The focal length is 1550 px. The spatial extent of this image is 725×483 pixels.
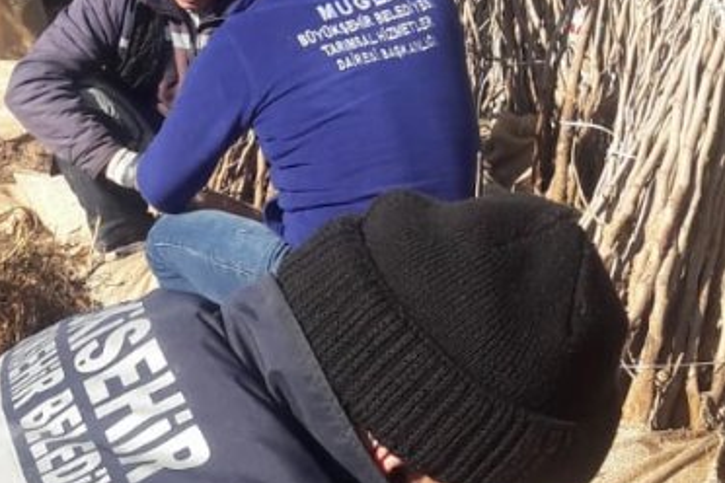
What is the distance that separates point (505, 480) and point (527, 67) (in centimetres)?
287

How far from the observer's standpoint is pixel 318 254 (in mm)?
1183

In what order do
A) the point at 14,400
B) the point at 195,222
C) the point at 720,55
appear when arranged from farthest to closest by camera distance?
the point at 195,222 → the point at 720,55 → the point at 14,400

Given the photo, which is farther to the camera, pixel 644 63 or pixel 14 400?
pixel 644 63

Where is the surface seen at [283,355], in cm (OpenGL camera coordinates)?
(-6, -9, -116)

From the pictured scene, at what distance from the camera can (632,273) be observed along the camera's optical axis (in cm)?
269

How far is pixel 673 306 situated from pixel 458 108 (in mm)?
527

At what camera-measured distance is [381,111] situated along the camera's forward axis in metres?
2.77

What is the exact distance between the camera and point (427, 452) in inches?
44.3

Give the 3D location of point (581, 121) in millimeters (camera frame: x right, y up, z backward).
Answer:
(490, 268, -3533)

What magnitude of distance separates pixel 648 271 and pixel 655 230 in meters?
0.07

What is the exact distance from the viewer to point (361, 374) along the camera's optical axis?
1121 mm

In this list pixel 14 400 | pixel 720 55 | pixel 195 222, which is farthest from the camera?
pixel 195 222

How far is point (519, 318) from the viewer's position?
112 cm

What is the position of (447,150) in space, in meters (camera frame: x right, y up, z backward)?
(0.15, 0.16, -2.82)

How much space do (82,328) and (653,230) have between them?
4.93ft

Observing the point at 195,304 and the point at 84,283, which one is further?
the point at 84,283

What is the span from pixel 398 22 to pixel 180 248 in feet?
1.98

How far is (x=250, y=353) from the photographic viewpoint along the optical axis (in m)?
1.19

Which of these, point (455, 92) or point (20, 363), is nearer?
point (20, 363)

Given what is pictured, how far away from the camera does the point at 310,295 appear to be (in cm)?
116

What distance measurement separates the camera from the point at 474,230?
115cm

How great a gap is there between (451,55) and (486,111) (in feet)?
3.64
